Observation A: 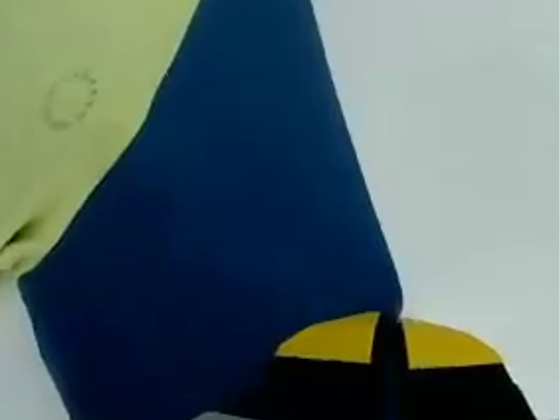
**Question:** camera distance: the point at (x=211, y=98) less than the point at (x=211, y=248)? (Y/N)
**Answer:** N

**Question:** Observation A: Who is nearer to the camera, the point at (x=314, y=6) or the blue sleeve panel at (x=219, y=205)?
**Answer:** the blue sleeve panel at (x=219, y=205)

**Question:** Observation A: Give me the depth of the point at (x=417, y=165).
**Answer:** 5.6 inches

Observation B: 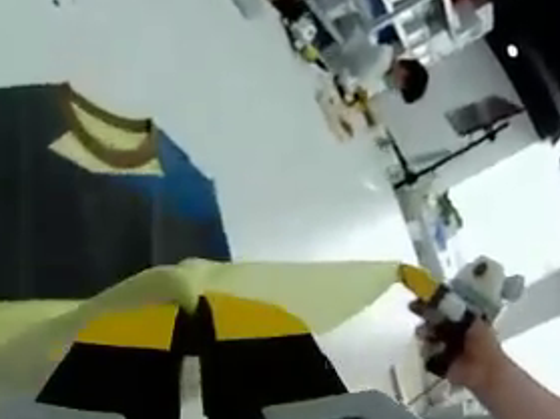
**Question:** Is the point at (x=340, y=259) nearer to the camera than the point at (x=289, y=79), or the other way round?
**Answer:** the point at (x=340, y=259)

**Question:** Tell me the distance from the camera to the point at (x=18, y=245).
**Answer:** 10.3 inches

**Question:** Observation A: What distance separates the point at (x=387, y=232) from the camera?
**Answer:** 5.4 inches

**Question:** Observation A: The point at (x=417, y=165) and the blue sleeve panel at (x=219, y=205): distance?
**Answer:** 2.8 inches

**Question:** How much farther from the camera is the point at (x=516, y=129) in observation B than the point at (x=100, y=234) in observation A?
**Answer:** 214.1 inches

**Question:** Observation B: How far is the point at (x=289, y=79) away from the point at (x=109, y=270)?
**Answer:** 35.4 inches

